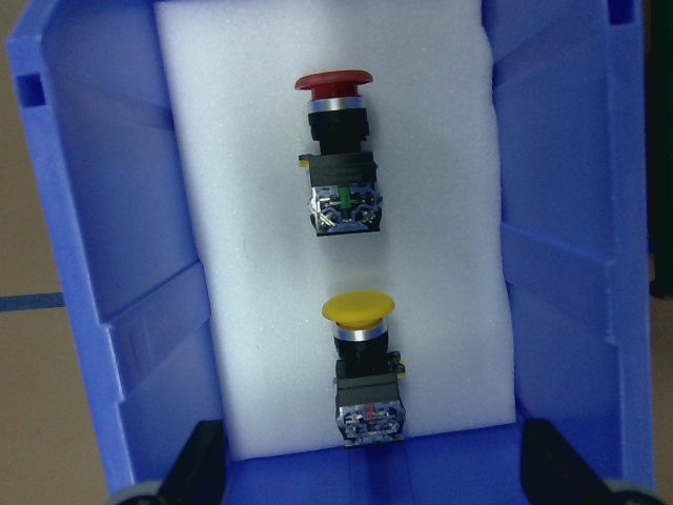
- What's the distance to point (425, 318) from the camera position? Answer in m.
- Around 0.277 m
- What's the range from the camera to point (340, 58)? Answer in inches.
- Around 10.0 in
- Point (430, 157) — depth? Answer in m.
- Around 0.263 m
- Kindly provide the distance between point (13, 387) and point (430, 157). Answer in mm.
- Around 303 mm
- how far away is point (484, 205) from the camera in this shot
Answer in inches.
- Around 10.5 in
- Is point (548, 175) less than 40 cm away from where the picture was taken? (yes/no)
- Yes
